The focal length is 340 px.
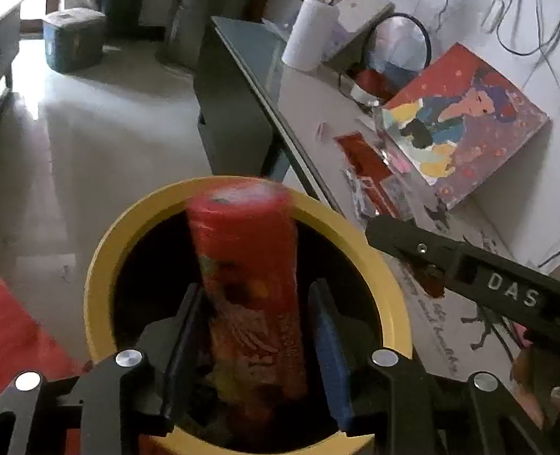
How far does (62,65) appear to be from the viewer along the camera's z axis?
1.184m

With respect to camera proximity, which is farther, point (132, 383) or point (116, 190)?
point (116, 190)

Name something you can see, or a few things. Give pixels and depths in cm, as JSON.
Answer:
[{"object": "white vase", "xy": [307, 32], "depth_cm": 74.9}, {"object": "painted canvas", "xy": [466, 119], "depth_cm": 60.2}, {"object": "falling red can", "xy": [248, 281], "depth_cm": 9.9}]

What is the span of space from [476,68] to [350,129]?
32.9cm

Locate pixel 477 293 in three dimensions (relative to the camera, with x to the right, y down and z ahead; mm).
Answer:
(67, 23, 100)

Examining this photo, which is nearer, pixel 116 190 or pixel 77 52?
pixel 116 190

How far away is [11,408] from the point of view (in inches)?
2.00

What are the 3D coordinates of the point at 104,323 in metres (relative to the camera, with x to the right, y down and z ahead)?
(-0.114, 0.064, 0.198)

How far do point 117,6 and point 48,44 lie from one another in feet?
1.403

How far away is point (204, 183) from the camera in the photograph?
0.312 metres

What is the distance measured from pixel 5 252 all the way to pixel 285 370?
86.7 cm

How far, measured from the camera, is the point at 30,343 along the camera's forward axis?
0.121m

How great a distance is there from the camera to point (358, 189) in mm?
511

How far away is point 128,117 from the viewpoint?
1.146 metres

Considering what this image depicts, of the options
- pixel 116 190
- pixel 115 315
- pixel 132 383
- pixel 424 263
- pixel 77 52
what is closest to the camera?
pixel 132 383

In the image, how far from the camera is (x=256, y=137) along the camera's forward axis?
70.3 cm

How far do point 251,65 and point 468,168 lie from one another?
54.0 centimetres

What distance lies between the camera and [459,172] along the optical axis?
59.3 centimetres
